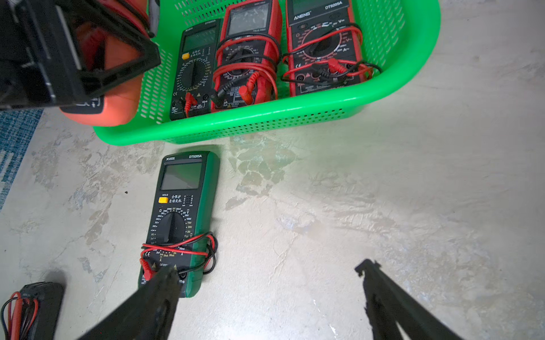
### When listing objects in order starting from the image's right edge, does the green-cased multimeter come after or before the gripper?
After.

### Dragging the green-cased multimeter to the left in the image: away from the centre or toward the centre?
Away from the centre.

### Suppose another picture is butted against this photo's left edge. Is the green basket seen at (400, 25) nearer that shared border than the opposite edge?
No.

